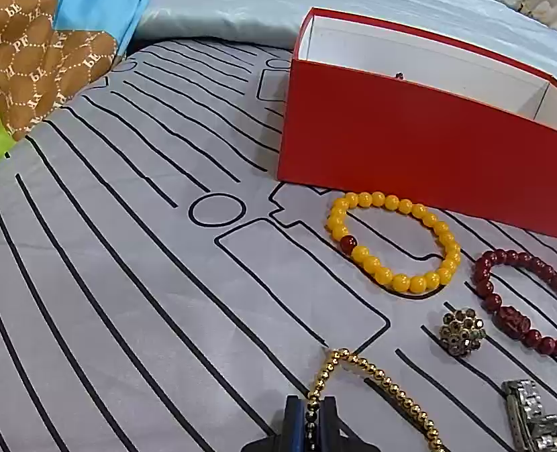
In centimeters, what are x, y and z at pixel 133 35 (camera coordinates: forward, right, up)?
(39.0, -15.5, 20.9)

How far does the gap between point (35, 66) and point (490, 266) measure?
40.4cm

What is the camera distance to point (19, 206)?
7.10 inches

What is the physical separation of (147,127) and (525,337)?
235mm

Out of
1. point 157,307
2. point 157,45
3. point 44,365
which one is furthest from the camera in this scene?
point 157,45

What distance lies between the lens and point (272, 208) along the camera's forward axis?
0.640 ft

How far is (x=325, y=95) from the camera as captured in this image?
0.589 feet

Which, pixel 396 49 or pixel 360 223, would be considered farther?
pixel 396 49

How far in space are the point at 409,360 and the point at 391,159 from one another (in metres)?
0.100

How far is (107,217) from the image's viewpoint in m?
0.179

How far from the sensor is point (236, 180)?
0.210m

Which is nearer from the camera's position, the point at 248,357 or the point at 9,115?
the point at 248,357

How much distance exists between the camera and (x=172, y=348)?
132 mm

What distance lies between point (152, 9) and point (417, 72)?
0.278 meters

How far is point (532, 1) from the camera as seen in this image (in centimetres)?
89.7

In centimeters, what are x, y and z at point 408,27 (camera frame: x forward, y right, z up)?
(30.9, 10.3, 17.2)

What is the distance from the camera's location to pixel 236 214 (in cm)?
18.9
